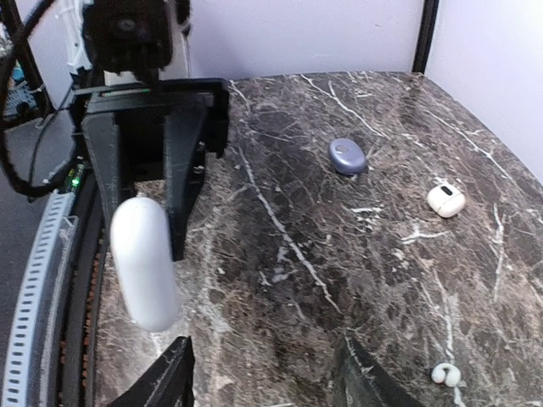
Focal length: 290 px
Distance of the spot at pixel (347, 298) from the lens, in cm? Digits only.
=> 27
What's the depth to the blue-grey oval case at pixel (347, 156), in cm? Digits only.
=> 37
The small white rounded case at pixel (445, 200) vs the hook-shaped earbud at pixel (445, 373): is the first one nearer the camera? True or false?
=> False
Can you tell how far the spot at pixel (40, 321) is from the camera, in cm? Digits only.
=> 24
